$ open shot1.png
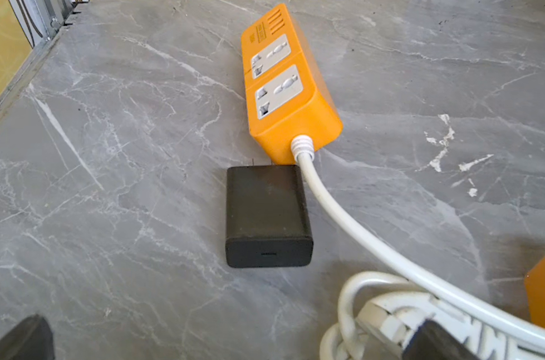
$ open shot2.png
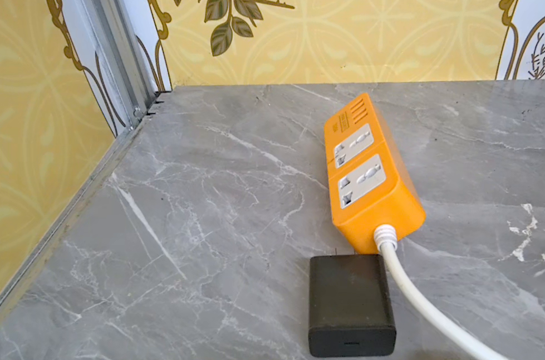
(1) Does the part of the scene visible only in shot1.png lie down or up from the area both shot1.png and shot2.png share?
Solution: down
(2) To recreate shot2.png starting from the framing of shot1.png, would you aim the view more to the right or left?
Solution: left
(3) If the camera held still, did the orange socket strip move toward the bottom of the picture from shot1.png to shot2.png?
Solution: yes
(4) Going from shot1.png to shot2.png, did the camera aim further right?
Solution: no
